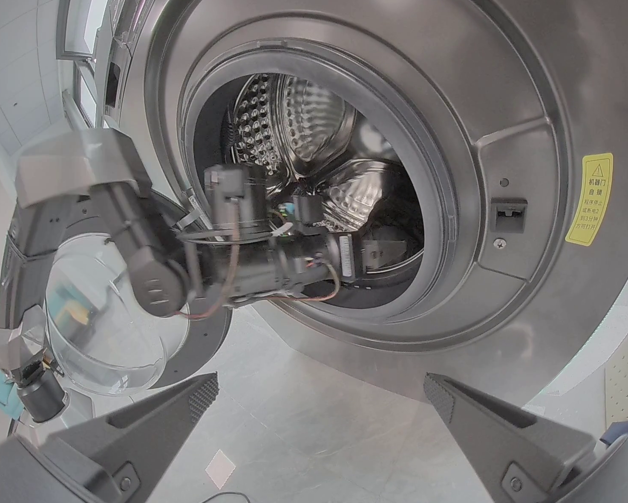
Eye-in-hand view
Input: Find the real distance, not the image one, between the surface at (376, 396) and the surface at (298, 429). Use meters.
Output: 0.217m.
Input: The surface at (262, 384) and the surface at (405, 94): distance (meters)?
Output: 0.733m.
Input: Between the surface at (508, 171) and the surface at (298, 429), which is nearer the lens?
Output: The surface at (508, 171).
